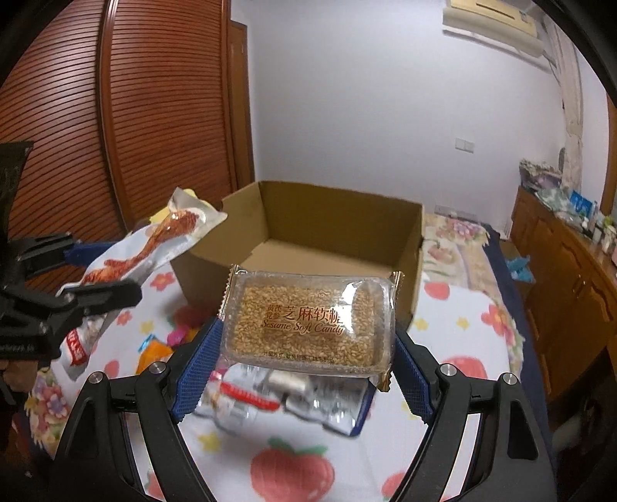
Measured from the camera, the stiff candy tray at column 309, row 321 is 106 millimeters away.
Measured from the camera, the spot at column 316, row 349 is 99 millimeters away.
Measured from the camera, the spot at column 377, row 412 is 200 millimeters away.
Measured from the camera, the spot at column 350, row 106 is 1639 millimeters away.
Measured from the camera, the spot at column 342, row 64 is 1450 millimeters away.
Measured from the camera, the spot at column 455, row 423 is 44 millimeters away.
